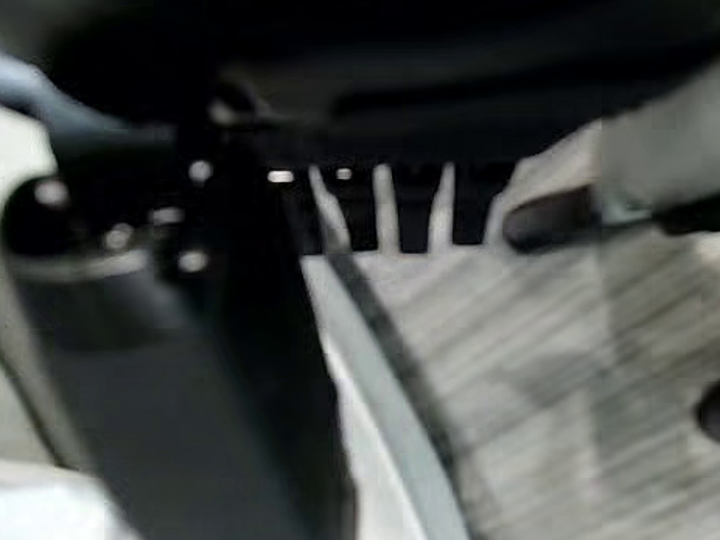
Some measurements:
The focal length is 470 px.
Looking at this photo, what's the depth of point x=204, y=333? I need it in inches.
2.7 in.
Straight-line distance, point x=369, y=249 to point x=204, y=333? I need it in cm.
10.6 cm.
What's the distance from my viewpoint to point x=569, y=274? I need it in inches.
22.8 in.
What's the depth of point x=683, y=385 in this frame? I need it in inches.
21.3 in.
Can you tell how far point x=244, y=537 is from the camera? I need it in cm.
8.4 cm.
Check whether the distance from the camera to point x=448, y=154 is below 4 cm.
No.
